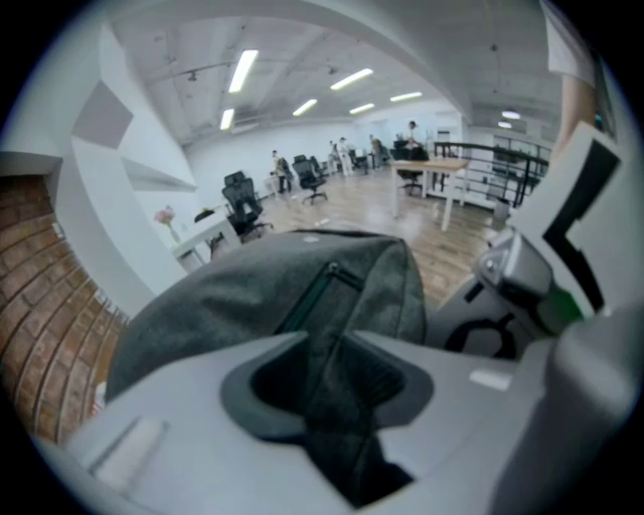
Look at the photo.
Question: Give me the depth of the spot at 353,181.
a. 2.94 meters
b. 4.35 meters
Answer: b. 4.35 meters

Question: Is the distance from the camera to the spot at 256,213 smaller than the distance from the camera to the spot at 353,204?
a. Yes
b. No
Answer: a. Yes

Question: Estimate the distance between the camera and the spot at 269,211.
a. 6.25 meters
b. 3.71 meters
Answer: b. 3.71 meters

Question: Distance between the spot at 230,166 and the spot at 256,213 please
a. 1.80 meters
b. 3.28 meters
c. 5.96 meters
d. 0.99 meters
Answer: b. 3.28 meters

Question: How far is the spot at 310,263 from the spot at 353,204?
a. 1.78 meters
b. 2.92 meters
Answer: b. 2.92 meters

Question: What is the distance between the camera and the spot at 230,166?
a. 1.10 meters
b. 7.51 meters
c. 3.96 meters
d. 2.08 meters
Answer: c. 3.96 meters

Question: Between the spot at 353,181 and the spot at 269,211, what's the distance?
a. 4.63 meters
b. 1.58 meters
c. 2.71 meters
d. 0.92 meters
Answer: c. 2.71 meters

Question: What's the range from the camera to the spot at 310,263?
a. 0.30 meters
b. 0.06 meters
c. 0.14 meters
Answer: c. 0.14 meters

